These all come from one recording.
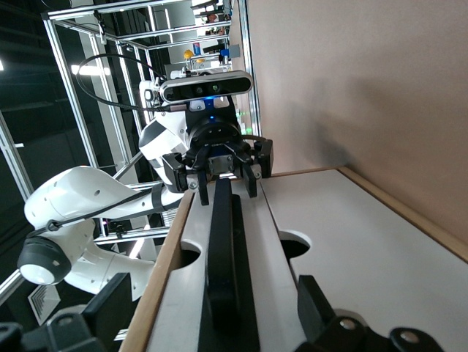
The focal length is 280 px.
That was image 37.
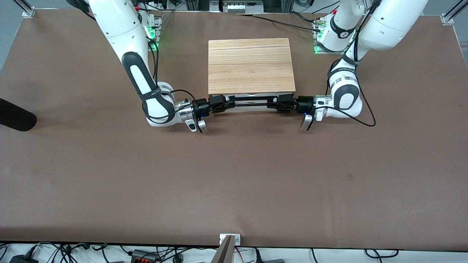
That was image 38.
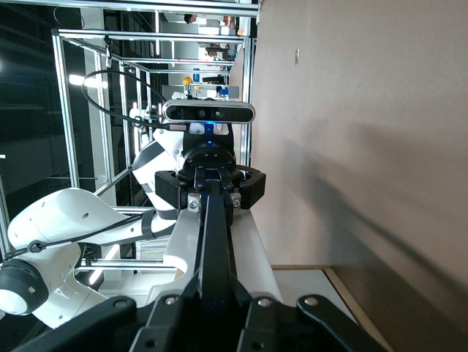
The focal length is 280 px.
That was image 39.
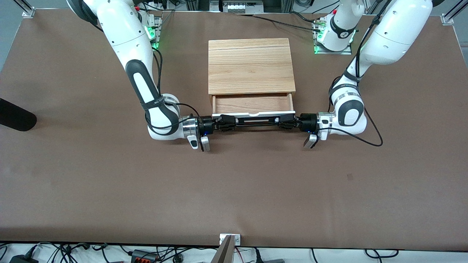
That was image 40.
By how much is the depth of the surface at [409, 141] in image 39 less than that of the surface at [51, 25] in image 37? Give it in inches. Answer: 64.4 inches
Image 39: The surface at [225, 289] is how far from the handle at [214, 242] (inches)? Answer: approximately 1.4 inches
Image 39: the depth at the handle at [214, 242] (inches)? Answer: approximately 6.2 inches
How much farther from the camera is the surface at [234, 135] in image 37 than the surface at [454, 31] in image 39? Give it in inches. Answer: 6.3 inches
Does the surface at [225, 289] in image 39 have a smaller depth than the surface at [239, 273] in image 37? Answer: yep
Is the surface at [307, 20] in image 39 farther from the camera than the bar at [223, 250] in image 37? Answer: yep
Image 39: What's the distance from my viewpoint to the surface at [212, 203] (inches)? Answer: approximately 7.9 inches
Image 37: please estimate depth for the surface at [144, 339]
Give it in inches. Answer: approximately 5.3 inches
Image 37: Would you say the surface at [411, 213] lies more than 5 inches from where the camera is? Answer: yep
